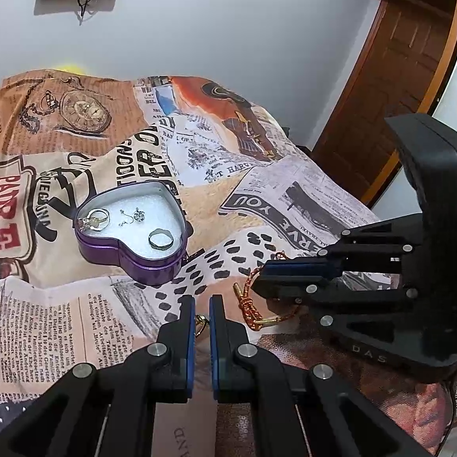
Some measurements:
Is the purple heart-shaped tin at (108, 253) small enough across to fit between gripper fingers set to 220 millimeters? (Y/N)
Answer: Y
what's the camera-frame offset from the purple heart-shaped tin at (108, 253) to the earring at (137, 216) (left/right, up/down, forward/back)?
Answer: right: 17 millimeters, then up: 33 millimeters, then forward: 29 millimeters
